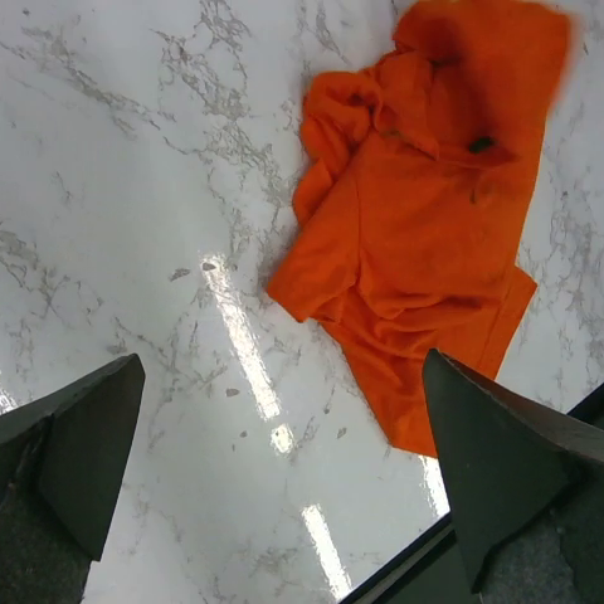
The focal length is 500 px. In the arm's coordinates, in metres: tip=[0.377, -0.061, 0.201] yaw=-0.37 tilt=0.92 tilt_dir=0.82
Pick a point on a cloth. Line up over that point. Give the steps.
Cloth: at (422, 141)
Spot straight below the gripper: (154, 319)
Error right in the image ≈ 0.194 m
Error up in the image ≈ 0.129 m
Image right, in the arm's axes = (cos(yaw), sin(yaw)) = (cos(-0.37), sin(-0.37)) = (0.932, -0.362)
Image up, in the arm's axes = (-sin(yaw), cos(yaw)) = (0.362, 0.932)
Move = error right * image right + error up * image up = 0.194 * (0.932, -0.362) + 0.129 * (0.362, 0.932) = (0.228, 0.050) m
New position = tip + move = (0.377, -0.061) + (0.228, 0.050) = (0.605, -0.011) m
Distance to move = sqrt(0.228^2 + 0.050^2) = 0.233 m
Lined up to begin with (within 0.02 m)? 0.233 >= 0.02, so no
